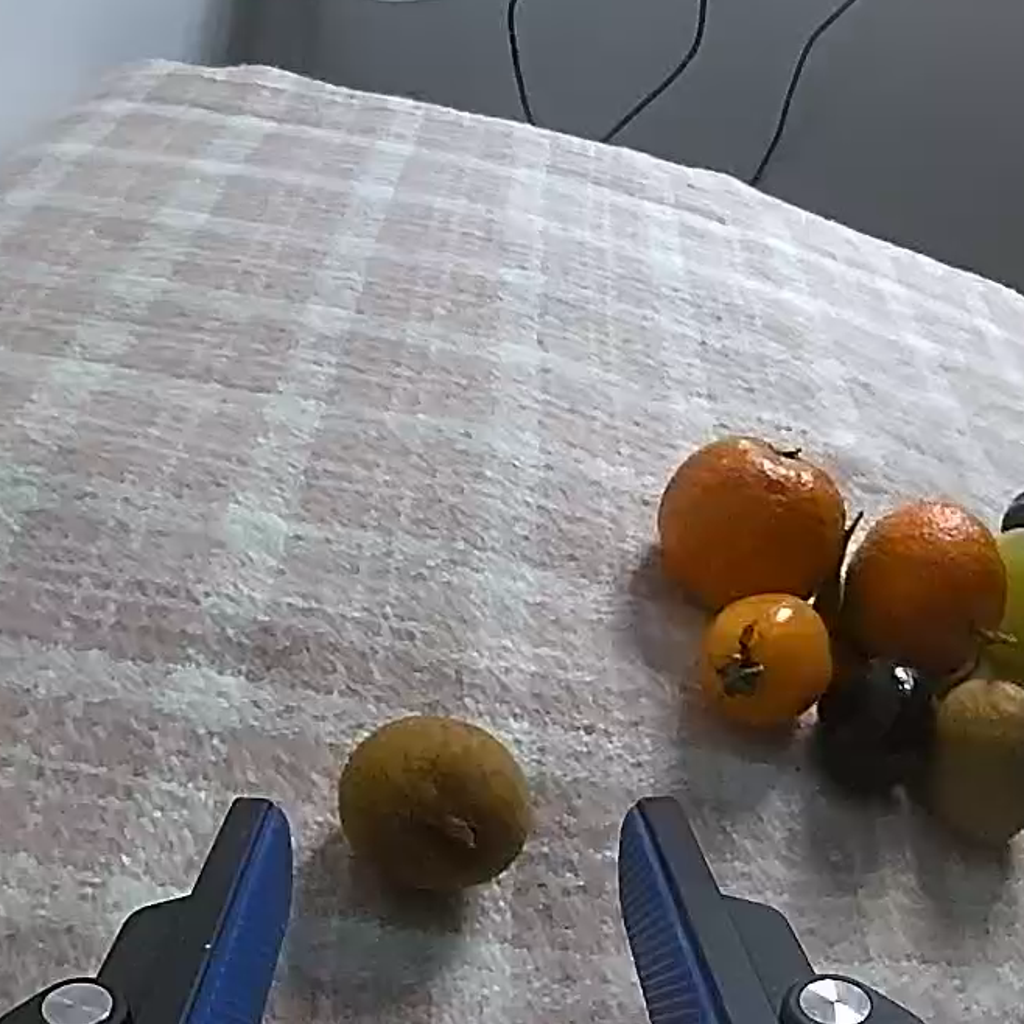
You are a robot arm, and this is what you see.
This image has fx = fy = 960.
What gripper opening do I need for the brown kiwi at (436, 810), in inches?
1.1in

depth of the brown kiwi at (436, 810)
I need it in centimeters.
12.7cm

